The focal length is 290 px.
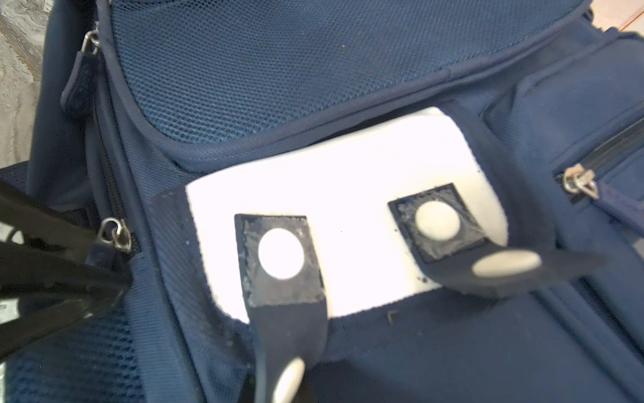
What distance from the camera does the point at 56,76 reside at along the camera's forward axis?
121mm

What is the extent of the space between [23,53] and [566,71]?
0.341m

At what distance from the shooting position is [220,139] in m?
0.101

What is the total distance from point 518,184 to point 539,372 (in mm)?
60

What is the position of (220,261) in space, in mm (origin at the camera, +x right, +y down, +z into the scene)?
(-34, 18, 90)

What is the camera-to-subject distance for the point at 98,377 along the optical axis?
3.67 inches

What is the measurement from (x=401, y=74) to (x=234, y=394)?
0.127m

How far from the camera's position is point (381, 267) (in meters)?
0.098

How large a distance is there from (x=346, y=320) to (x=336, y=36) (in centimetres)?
10.7

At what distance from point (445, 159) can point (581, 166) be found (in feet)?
0.196

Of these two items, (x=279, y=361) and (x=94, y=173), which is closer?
(x=279, y=361)

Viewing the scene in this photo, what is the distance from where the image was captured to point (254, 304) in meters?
0.079

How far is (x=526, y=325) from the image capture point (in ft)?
0.378

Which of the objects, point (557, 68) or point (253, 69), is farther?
point (557, 68)

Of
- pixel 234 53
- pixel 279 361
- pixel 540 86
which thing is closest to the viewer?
pixel 279 361

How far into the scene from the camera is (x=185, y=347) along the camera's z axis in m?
0.093

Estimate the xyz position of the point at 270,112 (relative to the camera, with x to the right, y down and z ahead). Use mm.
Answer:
(-21, -32, 109)

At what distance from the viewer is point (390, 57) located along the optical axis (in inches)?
5.01

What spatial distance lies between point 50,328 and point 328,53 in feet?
0.466

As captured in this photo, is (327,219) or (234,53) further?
(234,53)

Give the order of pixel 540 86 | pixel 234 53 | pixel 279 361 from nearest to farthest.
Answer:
pixel 279 361, pixel 234 53, pixel 540 86

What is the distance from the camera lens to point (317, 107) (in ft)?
0.370

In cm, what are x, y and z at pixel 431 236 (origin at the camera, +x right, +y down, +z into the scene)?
(3.5, 1.1, 10.3)
